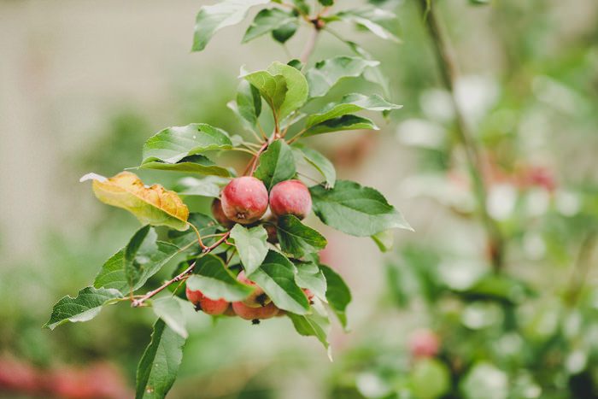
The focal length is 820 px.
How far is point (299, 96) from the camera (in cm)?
57.0
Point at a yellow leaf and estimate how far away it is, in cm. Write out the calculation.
Pixel: (141, 199)
Edge pixels: (83, 176), (186, 218)
Size in pixels = sqrt((186 - 83)^2 + (218 - 176)^2) = 111 px
Real size: about 7.1 cm
Distance from the camera = focal length * real size / size in pixels = 820 * 7.1 / 111 = 52.5 cm
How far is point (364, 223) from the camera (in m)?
0.567
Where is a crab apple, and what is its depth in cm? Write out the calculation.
Pixel: (244, 200)
Edge pixels: (230, 219), (260, 180)
Size in pixels = sqrt((260 - 230)^2 + (219 - 180)^2) = 49 px
Real size: about 3.3 cm
Distance from the camera = focal length * real size / size in pixels = 820 * 3.3 / 49 = 55.2 cm
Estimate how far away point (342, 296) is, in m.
0.628
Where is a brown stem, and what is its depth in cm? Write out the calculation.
Pixel: (178, 276)
Edge pixels: (133, 307), (230, 234)
Size in pixels = sqrt((230 - 133)^2 + (307 - 234)^2) = 121 px
Real size: about 7.6 cm
Distance from the camera = focal length * real size / size in pixels = 820 * 7.6 / 121 = 51.5 cm
